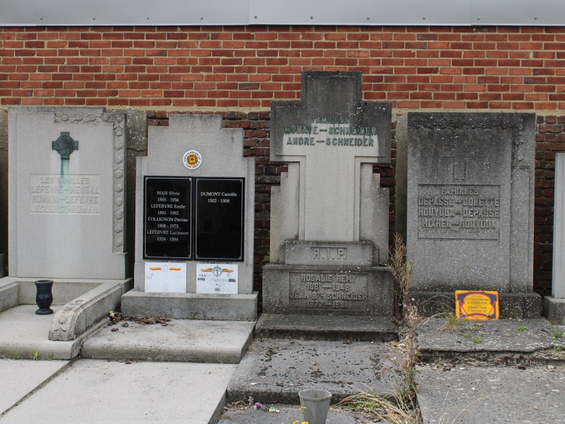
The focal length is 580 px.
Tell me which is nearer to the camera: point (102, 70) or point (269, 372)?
point (269, 372)

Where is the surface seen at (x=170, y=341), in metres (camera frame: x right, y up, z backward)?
(-0.94, -1.08, -4.90)

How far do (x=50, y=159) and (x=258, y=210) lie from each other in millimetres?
2427

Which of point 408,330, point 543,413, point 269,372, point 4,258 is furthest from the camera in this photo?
point 4,258

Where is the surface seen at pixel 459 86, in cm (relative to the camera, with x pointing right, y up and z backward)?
(212, 150, -691)

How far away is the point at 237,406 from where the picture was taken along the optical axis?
3982mm

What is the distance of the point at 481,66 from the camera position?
22.6 feet

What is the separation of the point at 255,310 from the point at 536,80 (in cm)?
431

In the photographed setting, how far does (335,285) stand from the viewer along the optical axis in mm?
5690

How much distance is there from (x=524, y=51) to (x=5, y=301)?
6397mm

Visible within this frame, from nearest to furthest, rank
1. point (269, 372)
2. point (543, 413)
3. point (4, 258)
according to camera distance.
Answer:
point (543, 413)
point (269, 372)
point (4, 258)

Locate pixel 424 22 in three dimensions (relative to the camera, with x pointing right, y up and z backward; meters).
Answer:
(1.69, 2.25, -6.87)

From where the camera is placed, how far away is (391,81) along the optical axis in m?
6.96

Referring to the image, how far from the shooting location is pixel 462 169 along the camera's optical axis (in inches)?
223

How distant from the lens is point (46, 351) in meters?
4.64

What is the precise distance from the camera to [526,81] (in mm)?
6888

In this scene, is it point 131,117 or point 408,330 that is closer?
point 408,330

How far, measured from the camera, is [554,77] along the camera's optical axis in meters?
6.87

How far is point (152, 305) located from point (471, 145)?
137 inches

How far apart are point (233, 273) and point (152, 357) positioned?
1449mm

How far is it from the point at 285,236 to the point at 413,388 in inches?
93.0

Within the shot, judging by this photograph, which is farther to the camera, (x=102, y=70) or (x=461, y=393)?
(x=102, y=70)

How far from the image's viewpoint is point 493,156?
5.65m
